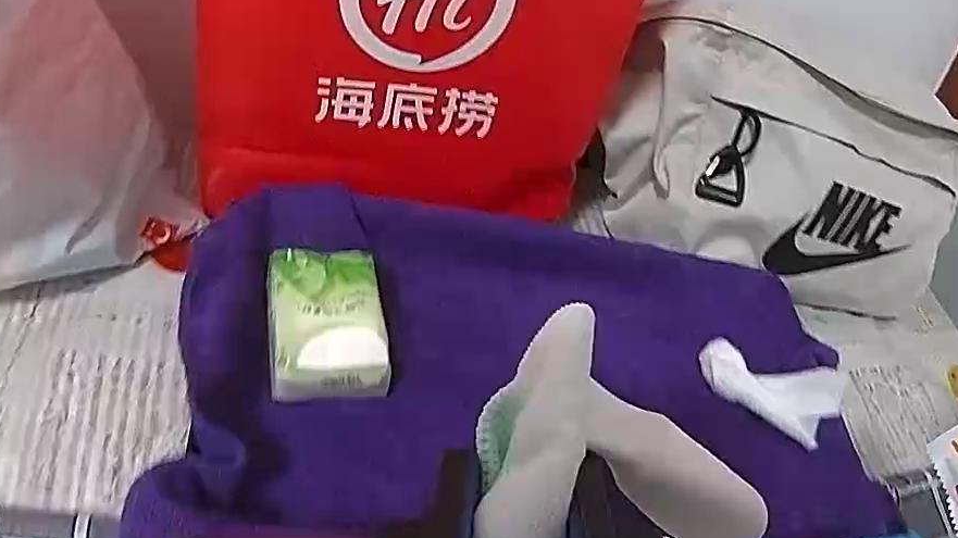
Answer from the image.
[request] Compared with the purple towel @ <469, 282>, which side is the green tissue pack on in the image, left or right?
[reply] left
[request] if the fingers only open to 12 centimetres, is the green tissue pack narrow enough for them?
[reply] Yes
